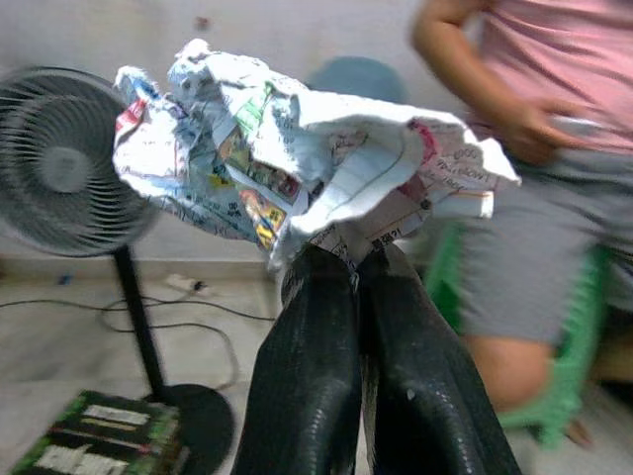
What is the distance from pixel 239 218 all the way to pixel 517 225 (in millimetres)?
621

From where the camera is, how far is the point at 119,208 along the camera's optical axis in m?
0.567

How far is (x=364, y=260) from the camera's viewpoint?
0.084m

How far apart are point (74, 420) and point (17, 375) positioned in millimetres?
355

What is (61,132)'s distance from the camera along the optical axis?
21.02 inches

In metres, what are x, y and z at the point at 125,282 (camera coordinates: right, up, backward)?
(-0.350, -0.087, -0.741)

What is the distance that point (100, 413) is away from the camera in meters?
0.796

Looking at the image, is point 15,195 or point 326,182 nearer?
point 326,182

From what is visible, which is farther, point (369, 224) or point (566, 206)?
point (566, 206)

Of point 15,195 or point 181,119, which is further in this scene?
point 15,195

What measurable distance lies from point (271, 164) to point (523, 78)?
771 millimetres

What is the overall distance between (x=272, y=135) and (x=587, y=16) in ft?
2.487

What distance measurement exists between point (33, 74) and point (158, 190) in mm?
538

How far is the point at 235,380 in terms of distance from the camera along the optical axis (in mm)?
1041

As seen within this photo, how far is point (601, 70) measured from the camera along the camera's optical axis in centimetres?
66.0

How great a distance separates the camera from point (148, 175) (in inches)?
4.56

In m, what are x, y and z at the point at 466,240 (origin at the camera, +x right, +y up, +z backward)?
(0.259, -0.009, -0.683)

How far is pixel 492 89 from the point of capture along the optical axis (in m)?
0.673

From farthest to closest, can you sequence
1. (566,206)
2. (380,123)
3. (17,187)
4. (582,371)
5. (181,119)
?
(582,371), (566,206), (17,187), (181,119), (380,123)

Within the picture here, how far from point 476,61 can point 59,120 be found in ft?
2.170

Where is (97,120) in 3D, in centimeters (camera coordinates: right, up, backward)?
(-29.3, 15.6, -54.0)

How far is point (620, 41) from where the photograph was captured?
25.21 inches

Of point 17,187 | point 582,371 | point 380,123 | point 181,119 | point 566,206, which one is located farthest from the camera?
point 582,371
